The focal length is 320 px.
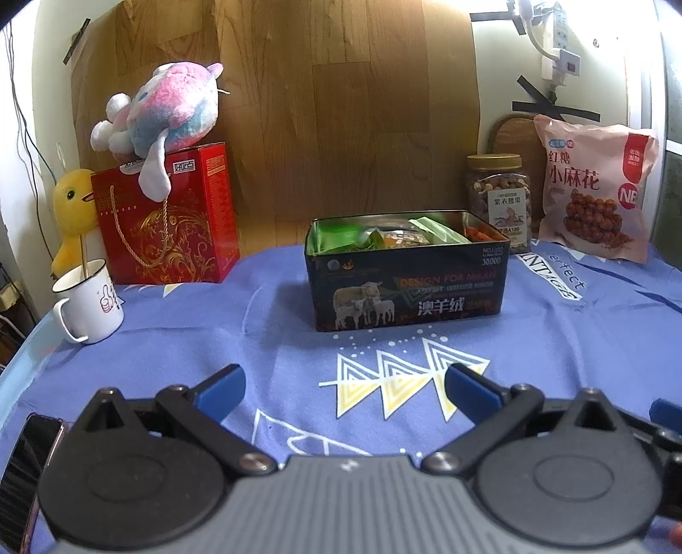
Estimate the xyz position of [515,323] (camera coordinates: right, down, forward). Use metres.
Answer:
(0.169, 0.032, 0.289)

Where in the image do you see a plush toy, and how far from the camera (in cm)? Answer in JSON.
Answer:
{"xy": [164, 109], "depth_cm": 28.4}

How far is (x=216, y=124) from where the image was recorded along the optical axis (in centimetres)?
41.9

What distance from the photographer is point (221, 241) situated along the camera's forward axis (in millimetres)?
422

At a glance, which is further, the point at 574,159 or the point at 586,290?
the point at 574,159

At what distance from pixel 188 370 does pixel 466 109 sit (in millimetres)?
514

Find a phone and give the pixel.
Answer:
[30,465]

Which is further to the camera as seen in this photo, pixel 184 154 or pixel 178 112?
pixel 184 154

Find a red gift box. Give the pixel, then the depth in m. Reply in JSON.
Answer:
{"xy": [164, 217], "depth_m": 0.354}

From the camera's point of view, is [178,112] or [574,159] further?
[574,159]

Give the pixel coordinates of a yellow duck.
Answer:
[75,213]

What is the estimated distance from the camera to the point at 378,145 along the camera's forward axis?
17.72 inches

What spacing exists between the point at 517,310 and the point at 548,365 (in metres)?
0.09

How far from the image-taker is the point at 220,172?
405 mm

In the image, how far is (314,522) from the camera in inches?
1.59

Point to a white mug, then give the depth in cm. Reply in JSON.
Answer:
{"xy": [88, 305], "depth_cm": 27.8}

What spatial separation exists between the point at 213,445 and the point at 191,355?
251mm

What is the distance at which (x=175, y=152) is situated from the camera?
0.33 m

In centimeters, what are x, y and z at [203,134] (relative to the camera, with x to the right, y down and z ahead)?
(-19.9, -21.6, 36.2)

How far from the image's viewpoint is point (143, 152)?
311 millimetres

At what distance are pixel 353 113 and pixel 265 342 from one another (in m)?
0.35

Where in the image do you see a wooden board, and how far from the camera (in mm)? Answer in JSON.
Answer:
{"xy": [341, 107], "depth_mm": 415}

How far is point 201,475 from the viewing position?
1.88 inches
